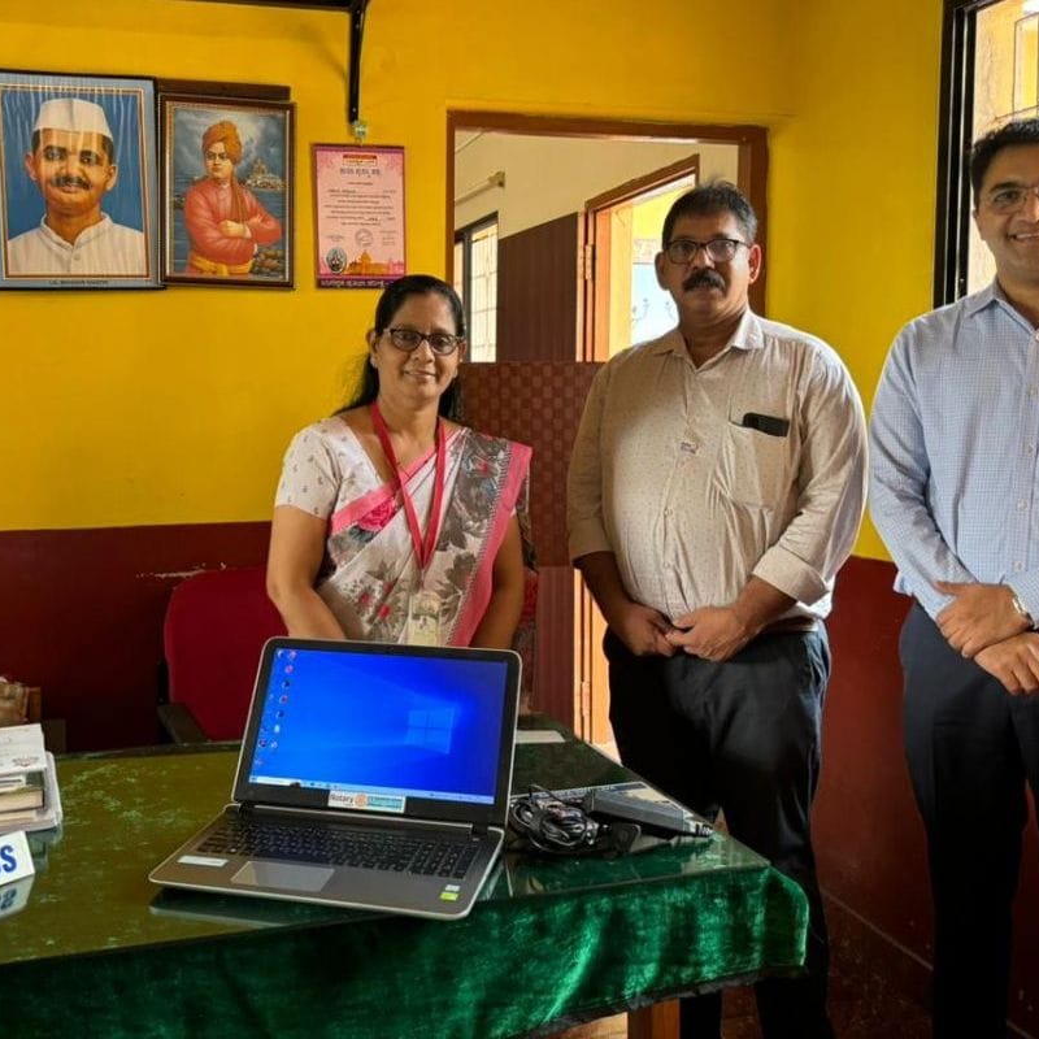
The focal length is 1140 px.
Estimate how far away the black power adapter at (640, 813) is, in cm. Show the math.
Endpoints: (589, 791), (712, 828)
True size ≈ 15.4 cm
Apparent size = √((712 - 589)² + (828 - 791)²) = 128 px
Distance from the camera = focal length · true size / apparent size = 1140 · 15.4 / 128 = 137.2 cm
